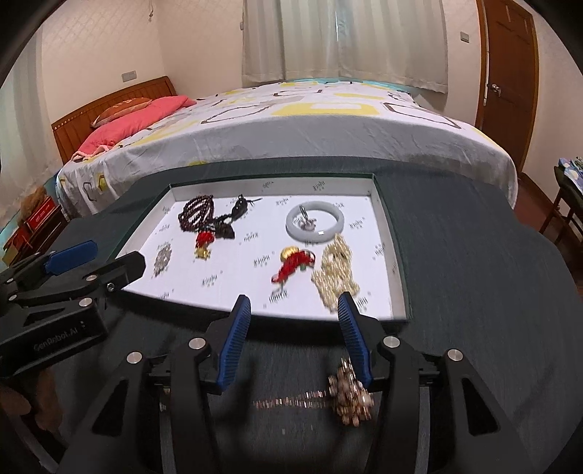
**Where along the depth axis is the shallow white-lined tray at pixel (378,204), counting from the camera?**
253 millimeters.

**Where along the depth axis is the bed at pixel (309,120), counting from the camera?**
418 millimeters.

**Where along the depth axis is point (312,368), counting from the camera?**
151 millimeters.

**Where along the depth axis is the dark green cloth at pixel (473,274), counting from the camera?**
190 millimeters.

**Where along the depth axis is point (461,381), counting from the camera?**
48 millimeters.

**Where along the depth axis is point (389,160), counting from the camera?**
405 millimeters.

